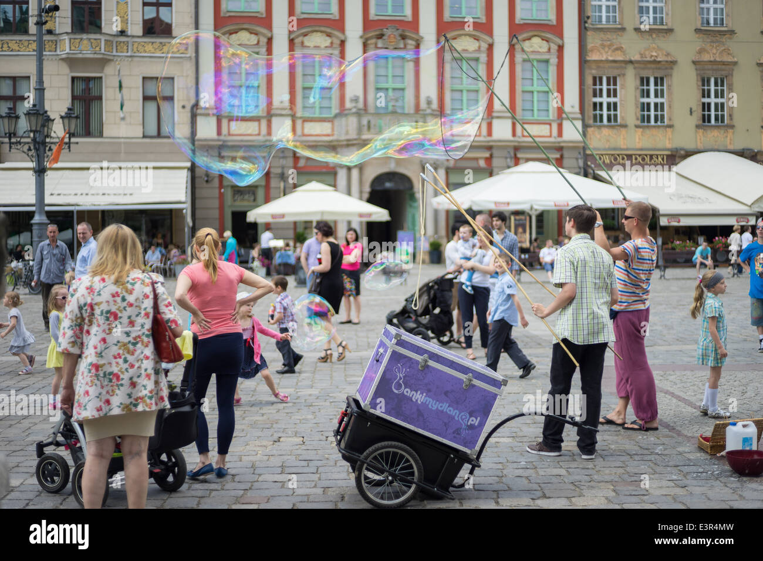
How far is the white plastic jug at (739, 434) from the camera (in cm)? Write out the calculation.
Opposite edges: (725, 436), (757, 436)
Physical span ≈ 21.2 cm
Apparent span = 757 − 725 = 32 px
Focal length ≈ 820 px
Distance = focal length × physical span / apparent span = 820 × 21.2 / 32 = 543.2 cm
